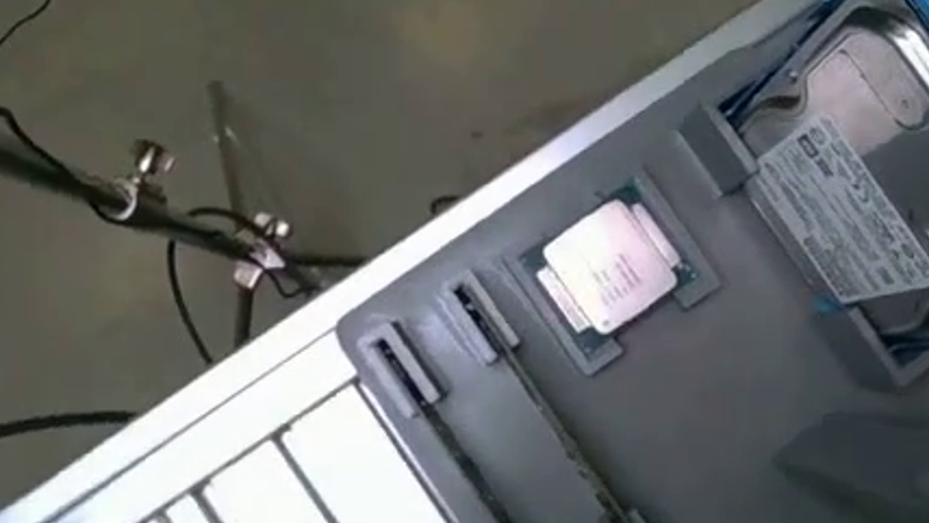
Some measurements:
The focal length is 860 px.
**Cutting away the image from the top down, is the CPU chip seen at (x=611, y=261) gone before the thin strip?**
yes

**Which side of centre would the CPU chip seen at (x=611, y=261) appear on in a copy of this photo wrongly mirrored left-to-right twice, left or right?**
right

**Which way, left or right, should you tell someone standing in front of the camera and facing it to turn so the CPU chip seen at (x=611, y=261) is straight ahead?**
left

